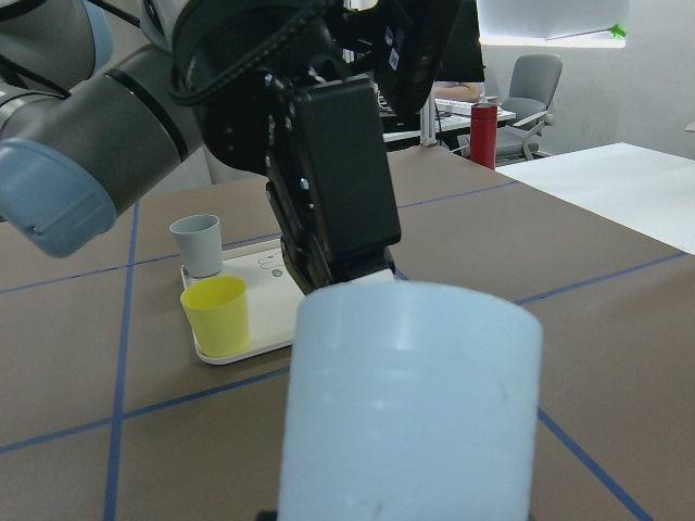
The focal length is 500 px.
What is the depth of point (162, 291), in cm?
78.2
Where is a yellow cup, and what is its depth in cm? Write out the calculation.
Pixel: (215, 306)
Edges: (212, 277), (218, 357)
Size in pixels = sqrt((218 - 212)**2 + (357 - 277)**2) = 80 px
Actual size ~ 9.8 cm
Distance from the camera = focal length * actual size / size in pixels = 500 * 9.8 / 80 = 61.2 cm
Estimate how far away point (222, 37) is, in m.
0.242
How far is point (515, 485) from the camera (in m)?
0.100
